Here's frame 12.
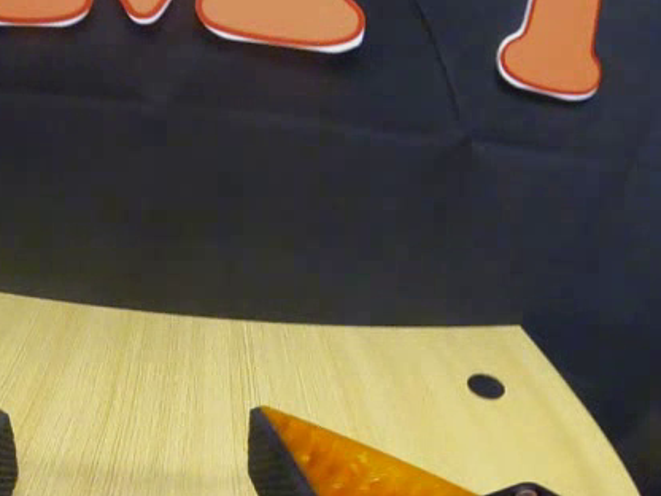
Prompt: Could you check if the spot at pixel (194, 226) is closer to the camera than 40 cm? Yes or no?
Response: no

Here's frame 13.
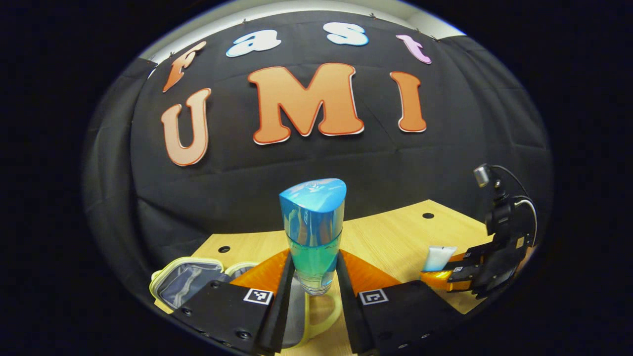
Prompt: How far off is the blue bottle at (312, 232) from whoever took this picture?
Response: ~8.3 cm

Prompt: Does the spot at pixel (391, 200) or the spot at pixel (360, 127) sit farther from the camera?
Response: the spot at pixel (391, 200)

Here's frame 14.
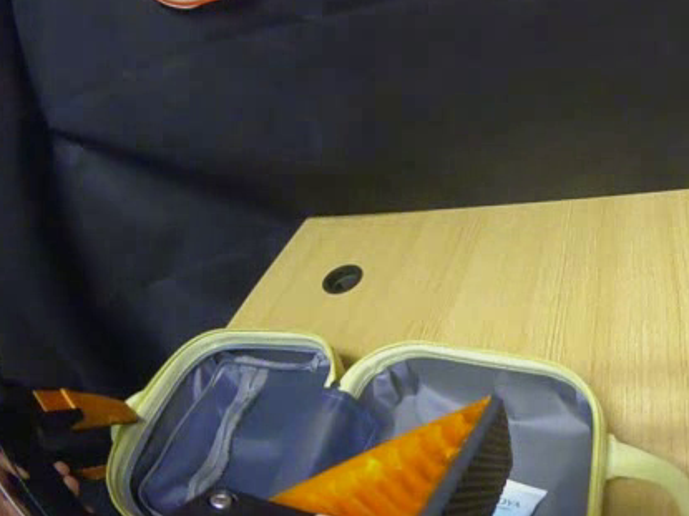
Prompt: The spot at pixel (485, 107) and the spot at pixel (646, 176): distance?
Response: ~20.0 cm

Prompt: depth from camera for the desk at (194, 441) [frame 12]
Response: ~46.3 cm

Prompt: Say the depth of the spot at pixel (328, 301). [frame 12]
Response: ~64.3 cm

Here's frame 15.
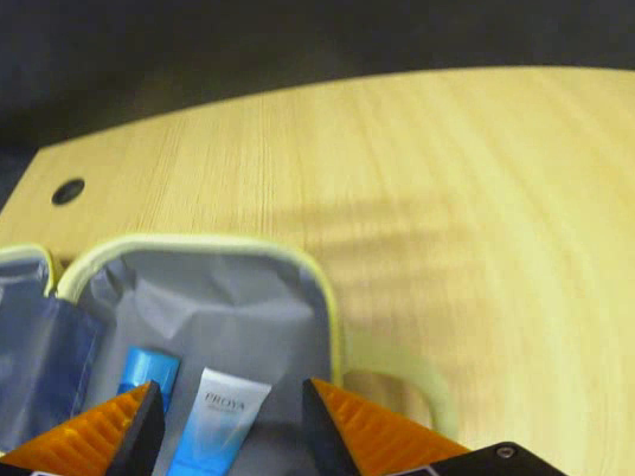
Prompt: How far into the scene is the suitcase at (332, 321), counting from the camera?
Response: ~21.4 cm

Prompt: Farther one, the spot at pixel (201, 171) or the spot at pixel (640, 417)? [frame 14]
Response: the spot at pixel (201, 171)

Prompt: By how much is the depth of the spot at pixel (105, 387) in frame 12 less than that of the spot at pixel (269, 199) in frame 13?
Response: 9.0 cm

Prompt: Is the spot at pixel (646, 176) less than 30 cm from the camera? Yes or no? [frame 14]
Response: no

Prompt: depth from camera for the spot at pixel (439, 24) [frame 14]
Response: ~45.1 cm

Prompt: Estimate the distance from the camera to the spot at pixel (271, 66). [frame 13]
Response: ~40.6 cm

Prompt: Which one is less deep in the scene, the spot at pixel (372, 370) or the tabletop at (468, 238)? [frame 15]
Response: the spot at pixel (372, 370)

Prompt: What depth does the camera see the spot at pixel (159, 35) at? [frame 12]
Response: ~39.4 cm

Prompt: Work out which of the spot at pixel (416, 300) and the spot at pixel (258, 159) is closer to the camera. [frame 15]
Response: the spot at pixel (416, 300)

